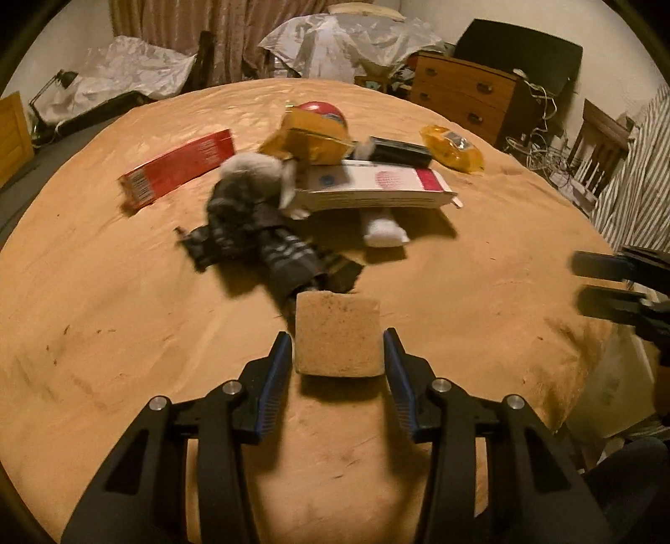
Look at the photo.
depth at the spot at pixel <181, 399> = 0.099 m.
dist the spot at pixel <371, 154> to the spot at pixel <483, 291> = 0.140 m.
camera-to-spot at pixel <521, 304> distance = 0.163 m.
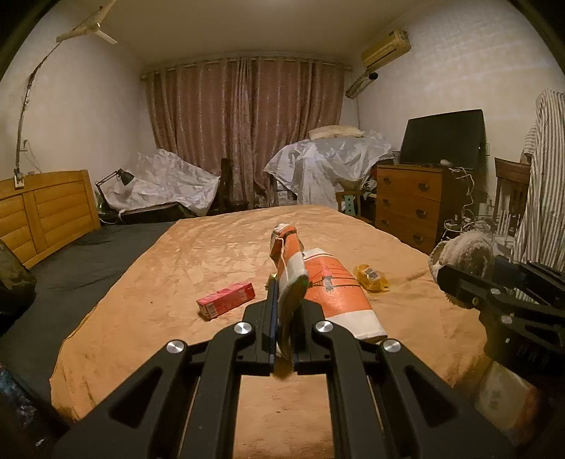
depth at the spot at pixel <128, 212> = 1.444 m.
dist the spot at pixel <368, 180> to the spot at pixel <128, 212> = 2.263 m.
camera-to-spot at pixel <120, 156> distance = 1.725 m.
